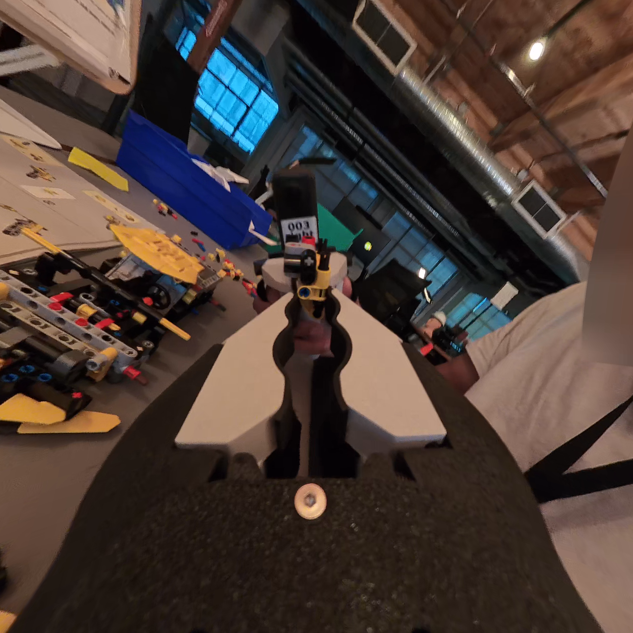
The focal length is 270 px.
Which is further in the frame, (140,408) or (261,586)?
(140,408)

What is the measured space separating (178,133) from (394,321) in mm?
3326

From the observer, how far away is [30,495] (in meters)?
0.11

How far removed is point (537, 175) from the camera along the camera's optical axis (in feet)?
12.50

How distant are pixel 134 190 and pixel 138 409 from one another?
471 mm

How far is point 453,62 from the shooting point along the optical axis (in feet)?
10.84

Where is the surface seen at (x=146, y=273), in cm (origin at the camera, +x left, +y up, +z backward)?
(14.1, 3.6, -22.1)

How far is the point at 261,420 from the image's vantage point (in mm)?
68

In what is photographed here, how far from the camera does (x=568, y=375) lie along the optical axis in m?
0.27

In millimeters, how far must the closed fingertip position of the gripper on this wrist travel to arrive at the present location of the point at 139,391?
142

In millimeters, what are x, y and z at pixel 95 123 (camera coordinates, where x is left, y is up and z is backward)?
(2581, 2254, -3096)

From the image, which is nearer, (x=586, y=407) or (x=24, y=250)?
(x=24, y=250)

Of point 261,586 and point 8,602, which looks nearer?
point 261,586

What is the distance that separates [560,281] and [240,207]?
20.636ft

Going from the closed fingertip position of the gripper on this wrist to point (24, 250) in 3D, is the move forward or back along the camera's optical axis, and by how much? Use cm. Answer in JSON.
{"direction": "forward", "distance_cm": 4.8}

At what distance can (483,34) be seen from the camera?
278.4cm

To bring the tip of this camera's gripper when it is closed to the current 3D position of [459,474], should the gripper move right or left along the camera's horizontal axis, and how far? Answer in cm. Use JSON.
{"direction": "right", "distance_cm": 3.1}

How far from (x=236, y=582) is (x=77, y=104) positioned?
16.591ft

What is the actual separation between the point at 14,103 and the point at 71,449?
61.5cm

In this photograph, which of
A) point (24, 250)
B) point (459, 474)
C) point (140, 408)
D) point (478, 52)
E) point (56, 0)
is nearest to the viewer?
point (459, 474)

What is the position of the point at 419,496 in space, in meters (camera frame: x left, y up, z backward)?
(-0.020, -0.034, -0.050)

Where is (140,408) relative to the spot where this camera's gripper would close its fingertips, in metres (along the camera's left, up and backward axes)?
(0.115, -0.075, -0.021)

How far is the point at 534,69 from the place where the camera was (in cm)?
273.7

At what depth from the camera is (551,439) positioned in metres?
0.25

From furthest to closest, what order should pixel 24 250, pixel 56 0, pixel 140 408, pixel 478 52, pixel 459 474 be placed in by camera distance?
pixel 478 52 > pixel 56 0 > pixel 24 250 > pixel 140 408 > pixel 459 474

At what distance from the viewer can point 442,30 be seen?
3057 millimetres
